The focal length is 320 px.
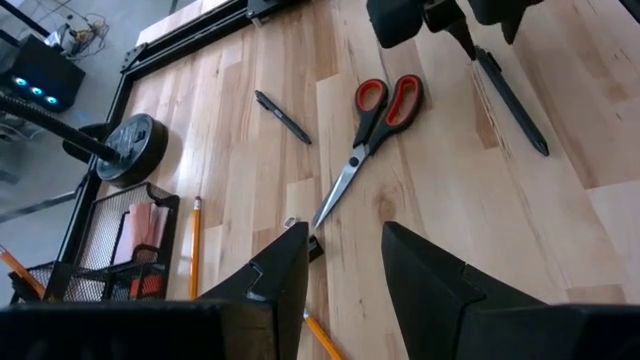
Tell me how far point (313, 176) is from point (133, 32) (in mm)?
3671

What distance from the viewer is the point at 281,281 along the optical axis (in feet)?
0.215

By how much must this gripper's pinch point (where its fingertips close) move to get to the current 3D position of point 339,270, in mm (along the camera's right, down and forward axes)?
(6, 64, 199)

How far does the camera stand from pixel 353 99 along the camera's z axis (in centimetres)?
39.3

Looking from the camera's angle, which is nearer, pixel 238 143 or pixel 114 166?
pixel 238 143

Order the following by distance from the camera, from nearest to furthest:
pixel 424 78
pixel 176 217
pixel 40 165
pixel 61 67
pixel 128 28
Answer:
pixel 424 78 → pixel 176 217 → pixel 40 165 → pixel 61 67 → pixel 128 28

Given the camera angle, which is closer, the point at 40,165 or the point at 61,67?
the point at 40,165

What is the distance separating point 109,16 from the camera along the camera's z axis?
363.7 centimetres

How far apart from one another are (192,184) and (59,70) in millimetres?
3535

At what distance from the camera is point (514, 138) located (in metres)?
0.292

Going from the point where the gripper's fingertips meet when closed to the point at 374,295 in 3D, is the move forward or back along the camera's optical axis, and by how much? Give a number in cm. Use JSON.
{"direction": "forward", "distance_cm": 17.5}

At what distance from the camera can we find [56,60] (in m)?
2.956

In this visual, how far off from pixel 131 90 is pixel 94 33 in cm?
393.1

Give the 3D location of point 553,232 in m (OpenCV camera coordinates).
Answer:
(0.179, 0.039, 0.248)

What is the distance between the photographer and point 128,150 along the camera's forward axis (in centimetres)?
50.2

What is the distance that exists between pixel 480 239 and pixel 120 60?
3605mm

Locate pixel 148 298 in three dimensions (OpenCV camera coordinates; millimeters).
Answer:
(-203, 135, 375)

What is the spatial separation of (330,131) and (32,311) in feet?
1.187

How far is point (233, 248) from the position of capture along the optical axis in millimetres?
371

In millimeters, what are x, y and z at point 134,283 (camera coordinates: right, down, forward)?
(-228, 123, 391)

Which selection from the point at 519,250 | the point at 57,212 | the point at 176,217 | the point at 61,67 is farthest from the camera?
the point at 61,67

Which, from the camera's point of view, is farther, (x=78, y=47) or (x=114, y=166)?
(x=78, y=47)

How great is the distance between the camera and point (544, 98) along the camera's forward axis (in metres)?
0.295

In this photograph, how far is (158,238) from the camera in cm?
40.8

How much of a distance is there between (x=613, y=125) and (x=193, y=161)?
473 millimetres

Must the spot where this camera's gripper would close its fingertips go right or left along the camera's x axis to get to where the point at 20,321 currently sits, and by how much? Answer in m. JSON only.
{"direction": "left", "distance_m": 0.042}

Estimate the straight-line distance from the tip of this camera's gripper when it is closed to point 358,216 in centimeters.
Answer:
21.6
